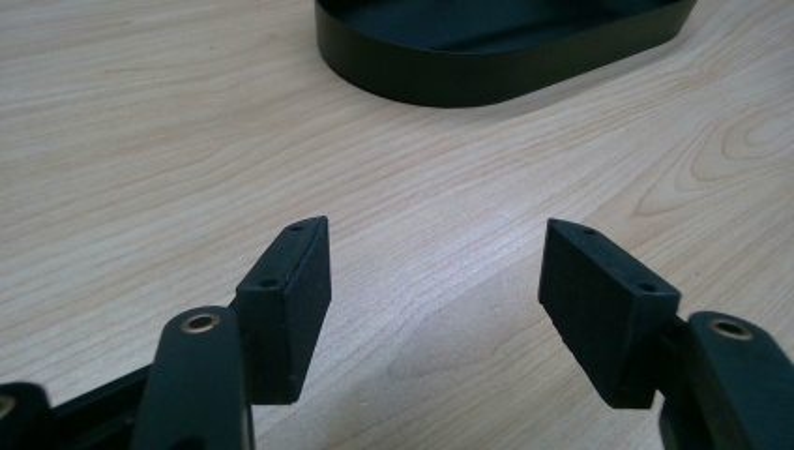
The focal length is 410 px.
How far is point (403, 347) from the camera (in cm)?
13.3
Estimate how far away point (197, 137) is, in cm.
19.3
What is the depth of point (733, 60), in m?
0.27
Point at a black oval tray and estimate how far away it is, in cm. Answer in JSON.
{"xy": [450, 53], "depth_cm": 19.8}
